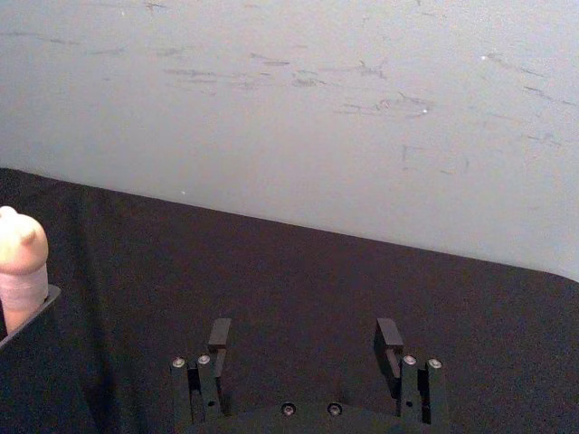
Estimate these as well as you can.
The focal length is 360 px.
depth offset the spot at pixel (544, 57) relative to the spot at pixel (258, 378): 1.6 inches
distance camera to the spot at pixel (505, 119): 12.9 inches
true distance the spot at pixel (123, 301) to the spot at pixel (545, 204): 16.4 inches
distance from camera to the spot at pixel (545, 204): 14.1 inches
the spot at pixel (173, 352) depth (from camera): 10.6 inches
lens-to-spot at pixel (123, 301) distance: 12.2 inches
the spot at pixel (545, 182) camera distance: 13.7 inches
